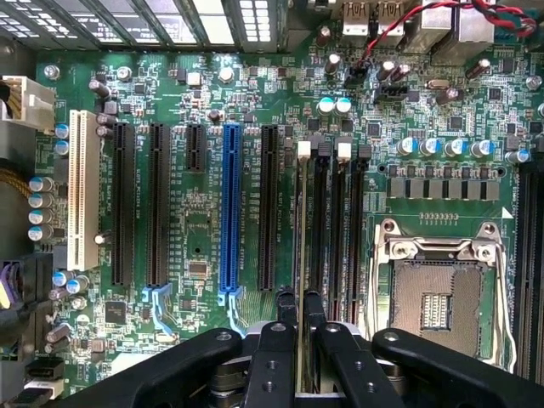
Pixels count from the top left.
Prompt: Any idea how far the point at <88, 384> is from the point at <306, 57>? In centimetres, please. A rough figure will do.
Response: 23 cm or so.

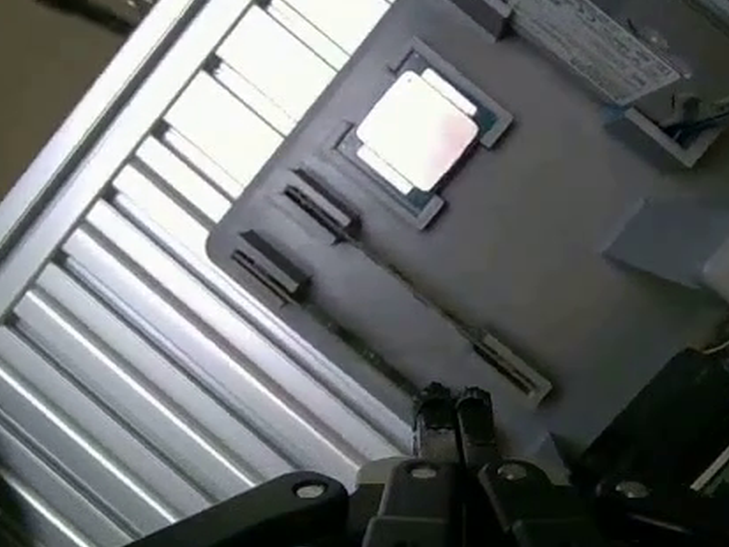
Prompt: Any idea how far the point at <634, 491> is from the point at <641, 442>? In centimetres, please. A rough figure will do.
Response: 17 cm or so.

